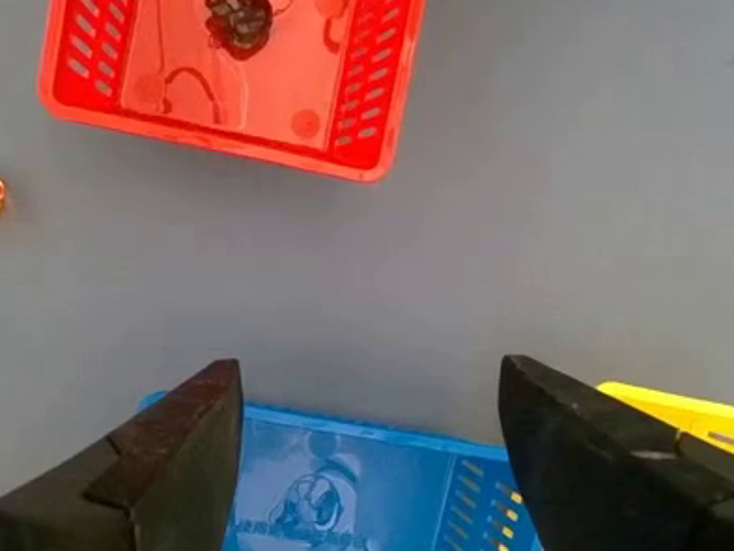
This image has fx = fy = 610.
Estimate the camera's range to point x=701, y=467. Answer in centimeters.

About 6.8 cm.

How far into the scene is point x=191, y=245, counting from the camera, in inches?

About 9.6 in.

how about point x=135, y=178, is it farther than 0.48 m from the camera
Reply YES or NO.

NO.

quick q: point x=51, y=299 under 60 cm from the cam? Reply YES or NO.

YES.

